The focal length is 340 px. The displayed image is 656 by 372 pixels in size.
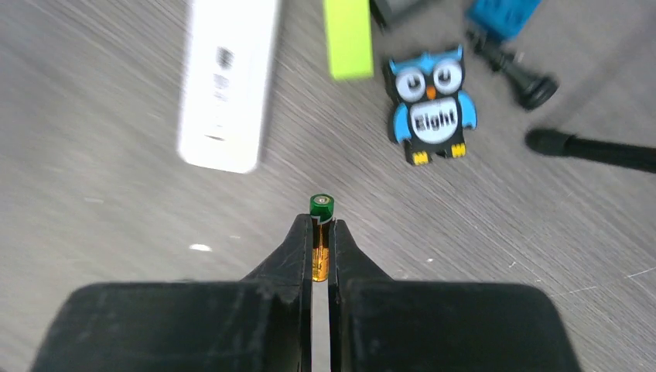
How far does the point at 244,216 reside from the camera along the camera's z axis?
24.2 centimetres

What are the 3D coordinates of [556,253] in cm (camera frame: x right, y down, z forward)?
(17.1, 5.0, 25.0)

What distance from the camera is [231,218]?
0.797ft

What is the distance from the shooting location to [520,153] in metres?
0.233

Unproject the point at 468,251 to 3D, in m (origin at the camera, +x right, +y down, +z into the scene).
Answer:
(0.103, 0.048, 0.249)

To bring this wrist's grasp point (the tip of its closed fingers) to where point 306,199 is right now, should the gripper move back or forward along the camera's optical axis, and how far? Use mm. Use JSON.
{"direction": "forward", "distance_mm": 91}

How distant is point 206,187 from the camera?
23.8 centimetres

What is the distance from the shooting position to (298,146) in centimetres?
23.2

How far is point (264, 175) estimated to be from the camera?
0.236 meters

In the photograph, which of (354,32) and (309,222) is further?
(354,32)

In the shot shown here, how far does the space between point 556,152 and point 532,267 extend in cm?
9.4

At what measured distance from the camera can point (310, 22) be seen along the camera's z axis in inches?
8.46

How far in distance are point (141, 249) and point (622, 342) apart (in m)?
0.384

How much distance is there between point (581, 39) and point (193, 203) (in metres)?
0.286

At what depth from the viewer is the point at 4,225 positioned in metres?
0.243

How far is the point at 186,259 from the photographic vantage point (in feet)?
0.818

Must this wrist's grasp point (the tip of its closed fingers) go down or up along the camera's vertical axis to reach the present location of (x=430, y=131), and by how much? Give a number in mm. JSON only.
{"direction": "up", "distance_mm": 52}

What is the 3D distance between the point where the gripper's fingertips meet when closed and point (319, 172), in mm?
91

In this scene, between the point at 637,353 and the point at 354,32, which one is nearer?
the point at 354,32

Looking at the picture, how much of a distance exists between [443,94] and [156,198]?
0.208 metres

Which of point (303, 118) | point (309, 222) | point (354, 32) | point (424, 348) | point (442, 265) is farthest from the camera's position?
point (442, 265)

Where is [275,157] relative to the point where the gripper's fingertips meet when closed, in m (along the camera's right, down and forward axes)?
(-0.035, -0.037, 0.084)

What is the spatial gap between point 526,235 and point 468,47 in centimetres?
14.2

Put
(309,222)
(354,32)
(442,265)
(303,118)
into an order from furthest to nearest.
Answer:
(442,265) > (303,118) > (354,32) > (309,222)

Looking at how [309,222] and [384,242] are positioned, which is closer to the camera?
[309,222]

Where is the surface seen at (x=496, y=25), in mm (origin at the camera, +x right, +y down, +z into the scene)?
(98, -96, 196)

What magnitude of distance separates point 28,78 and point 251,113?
0.509 feet
